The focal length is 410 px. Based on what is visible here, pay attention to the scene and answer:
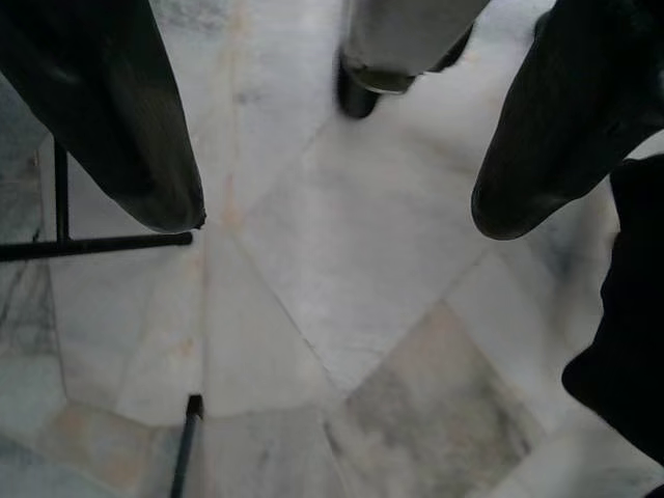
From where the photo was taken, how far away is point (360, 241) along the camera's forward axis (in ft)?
2.11

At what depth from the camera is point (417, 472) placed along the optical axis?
70.2 cm

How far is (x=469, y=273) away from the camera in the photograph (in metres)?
0.65

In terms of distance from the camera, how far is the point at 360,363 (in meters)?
0.67

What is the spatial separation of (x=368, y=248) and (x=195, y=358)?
0.33 meters

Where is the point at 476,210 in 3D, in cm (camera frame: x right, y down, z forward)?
(4.0, -1.3, 11.4)

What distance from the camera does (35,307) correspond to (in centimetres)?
66.0

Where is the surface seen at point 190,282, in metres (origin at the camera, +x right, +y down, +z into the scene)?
(-0.223, 0.040, 0.651)

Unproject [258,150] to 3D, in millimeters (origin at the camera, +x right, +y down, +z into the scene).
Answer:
(-109, -160, 620)

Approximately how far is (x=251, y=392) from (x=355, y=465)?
216 mm

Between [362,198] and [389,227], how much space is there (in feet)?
0.20

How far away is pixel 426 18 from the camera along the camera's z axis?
19.8 centimetres

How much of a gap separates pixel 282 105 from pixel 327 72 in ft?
0.27

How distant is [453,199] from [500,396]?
1.103ft

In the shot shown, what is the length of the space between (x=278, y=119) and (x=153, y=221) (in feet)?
1.81

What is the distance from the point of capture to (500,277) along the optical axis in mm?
652

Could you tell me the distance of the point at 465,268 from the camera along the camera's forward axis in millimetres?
649

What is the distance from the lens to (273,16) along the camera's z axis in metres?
0.59
